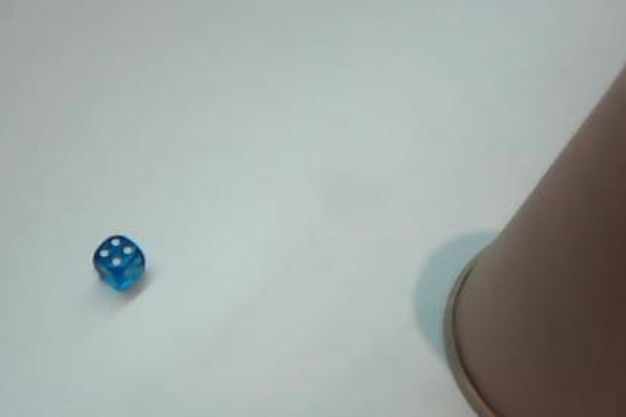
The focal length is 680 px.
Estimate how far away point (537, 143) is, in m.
0.239
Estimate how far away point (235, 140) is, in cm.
24.1
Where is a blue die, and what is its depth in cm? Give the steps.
Pixel: (118, 259)
Opposite edges: (101, 244), (137, 280)
Apparent size = sqrt((137 - 101)^2 + (280 - 244)^2) = 51 px
Actual size ≈ 1.5 cm
Distance = focal length * actual size / apparent size = 680 * 1.5 / 51 = 20.0 cm
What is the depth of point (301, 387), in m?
0.191
